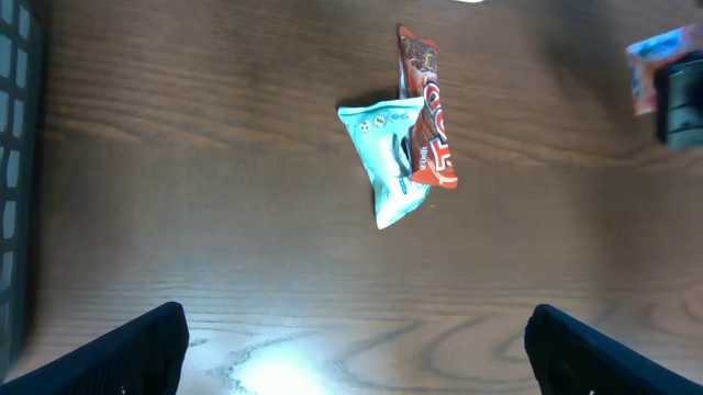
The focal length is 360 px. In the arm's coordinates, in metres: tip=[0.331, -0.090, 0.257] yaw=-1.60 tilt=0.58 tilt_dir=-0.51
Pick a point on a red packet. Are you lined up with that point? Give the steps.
Red packet: at (433, 168)
Where the gripper would land: (273, 245)
Gap right in the image ≈ 0.140 m
Gap up in the image ≈ 0.075 m
Image right, in the arm's axes = (cos(yaw), sin(yaw)) = (cos(-1.60), sin(-1.60)) = (-0.029, -1.000)
Image up, in the arm's axes = (-sin(yaw), cos(yaw)) = (1.000, -0.029)
Move = gap right · image right + gap up · image up = 0.140 · (-0.029, -1.000) + 0.075 · (1.000, -0.029) = (0.071, -0.142) m
Target = tip + move = (0.331, -0.090) + (0.071, -0.142) = (0.402, -0.232) m
Length of the move = √(0.071² + (-0.142)²) = 0.159 m
Lined up (within 0.02 m)? 0.159 ≥ 0.02, so no
